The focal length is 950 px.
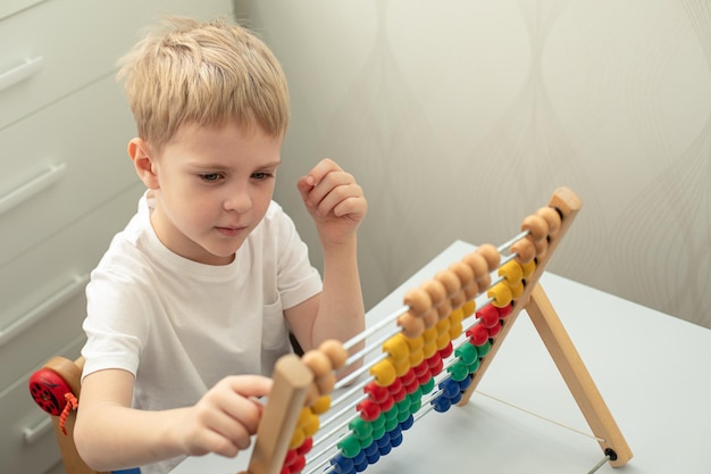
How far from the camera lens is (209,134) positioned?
105 cm

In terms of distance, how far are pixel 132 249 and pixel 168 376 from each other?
18 cm

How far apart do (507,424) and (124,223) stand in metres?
1.03

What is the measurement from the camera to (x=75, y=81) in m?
1.72

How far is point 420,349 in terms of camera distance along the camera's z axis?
96cm

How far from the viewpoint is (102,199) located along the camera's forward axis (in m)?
1.85

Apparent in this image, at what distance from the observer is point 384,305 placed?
1346 mm

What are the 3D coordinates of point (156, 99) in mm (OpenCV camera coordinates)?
(-229, -158, 1093)

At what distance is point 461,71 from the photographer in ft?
5.90

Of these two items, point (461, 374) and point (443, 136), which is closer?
point (461, 374)

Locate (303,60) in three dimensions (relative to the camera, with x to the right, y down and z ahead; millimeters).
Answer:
(-111, -377, 2039)

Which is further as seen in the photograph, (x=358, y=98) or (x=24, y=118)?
(x=358, y=98)

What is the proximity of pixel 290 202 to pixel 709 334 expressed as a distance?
1196mm

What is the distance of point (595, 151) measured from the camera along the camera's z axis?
66.8 inches

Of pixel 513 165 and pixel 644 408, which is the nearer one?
pixel 644 408

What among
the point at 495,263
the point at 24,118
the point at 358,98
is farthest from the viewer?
the point at 358,98

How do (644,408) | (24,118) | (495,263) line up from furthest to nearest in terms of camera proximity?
(24,118) > (644,408) > (495,263)

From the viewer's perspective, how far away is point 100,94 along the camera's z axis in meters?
1.78

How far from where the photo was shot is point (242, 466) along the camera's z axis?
42.4 inches

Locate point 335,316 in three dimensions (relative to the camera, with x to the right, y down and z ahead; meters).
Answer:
(-0.03, 0.11, 1.27)

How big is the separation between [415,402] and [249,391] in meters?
0.32

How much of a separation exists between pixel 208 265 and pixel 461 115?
78cm

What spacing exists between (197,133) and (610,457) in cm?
60
